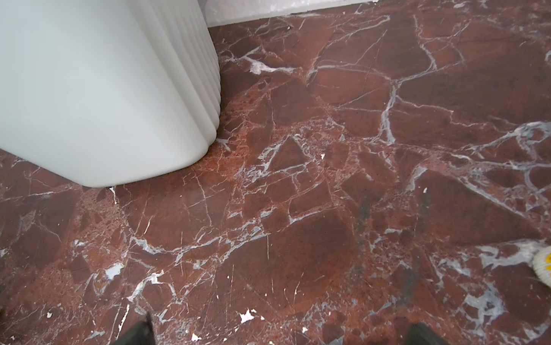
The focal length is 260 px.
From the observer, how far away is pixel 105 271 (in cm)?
27.2

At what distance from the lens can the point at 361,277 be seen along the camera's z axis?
0.215m

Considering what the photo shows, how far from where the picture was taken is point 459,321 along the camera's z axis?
18.7 cm

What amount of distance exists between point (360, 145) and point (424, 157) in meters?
0.062

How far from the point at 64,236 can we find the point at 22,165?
0.166 metres

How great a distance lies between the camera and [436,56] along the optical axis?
30.6cm

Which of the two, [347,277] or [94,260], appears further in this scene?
[94,260]

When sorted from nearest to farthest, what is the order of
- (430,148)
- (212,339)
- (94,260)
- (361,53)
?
(212,339), (430,148), (94,260), (361,53)

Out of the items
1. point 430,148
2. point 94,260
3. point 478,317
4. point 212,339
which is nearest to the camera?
point 478,317

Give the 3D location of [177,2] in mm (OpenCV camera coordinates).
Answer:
(-88, -142, 239)

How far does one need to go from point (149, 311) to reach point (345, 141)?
255mm

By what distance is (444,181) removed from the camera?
237mm

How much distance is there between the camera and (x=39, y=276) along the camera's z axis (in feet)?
0.941

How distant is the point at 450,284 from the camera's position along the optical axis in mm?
199

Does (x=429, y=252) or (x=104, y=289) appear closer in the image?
(x=429, y=252)

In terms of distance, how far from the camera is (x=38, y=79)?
0.172 m

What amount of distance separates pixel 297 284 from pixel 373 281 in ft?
0.212

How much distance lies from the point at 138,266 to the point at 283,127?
0.213 m

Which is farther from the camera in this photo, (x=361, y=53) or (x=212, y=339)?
(x=361, y=53)

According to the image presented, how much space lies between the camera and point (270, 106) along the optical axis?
32.7cm

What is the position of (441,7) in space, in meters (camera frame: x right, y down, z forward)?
(0.212, -0.195, 0.339)

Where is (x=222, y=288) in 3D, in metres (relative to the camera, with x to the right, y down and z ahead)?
(-0.050, 0.103, 0.236)

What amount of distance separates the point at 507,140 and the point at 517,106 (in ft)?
0.133
